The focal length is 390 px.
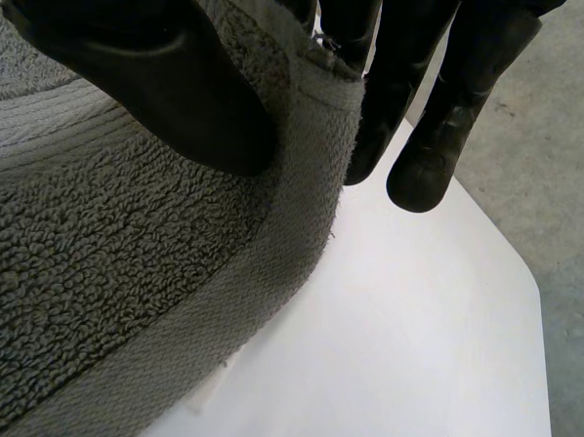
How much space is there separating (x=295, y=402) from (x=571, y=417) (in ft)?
2.247

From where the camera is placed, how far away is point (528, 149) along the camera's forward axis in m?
0.512

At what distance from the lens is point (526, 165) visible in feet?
1.709

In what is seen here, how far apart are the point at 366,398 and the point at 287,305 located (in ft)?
0.229

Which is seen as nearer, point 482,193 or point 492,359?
point 492,359

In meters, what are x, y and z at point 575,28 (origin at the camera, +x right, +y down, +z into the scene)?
(0.333, -0.223, 0.441)

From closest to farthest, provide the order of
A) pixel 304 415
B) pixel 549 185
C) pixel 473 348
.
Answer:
pixel 304 415 → pixel 473 348 → pixel 549 185

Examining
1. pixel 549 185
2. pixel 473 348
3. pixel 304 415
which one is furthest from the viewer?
pixel 549 185

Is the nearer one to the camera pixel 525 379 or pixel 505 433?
pixel 505 433

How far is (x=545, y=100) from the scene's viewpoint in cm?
48.2

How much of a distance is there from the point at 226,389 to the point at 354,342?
95 mm

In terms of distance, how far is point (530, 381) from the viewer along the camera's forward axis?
374mm

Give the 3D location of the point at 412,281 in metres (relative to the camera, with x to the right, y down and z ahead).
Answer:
(0.101, 0.052, 0.320)

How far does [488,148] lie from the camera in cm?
53.6

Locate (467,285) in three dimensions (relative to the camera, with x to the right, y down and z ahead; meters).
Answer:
(0.178, 0.068, 0.388)

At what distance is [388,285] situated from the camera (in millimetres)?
292

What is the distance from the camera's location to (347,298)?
253 mm

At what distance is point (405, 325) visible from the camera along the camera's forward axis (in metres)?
0.281

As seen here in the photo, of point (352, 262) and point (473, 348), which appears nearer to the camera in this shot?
point (352, 262)

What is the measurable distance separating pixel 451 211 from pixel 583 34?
9.97 inches

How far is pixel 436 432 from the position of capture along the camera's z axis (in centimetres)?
24.3

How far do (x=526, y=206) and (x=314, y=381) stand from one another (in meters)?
0.479

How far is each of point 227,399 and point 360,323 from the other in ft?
0.363
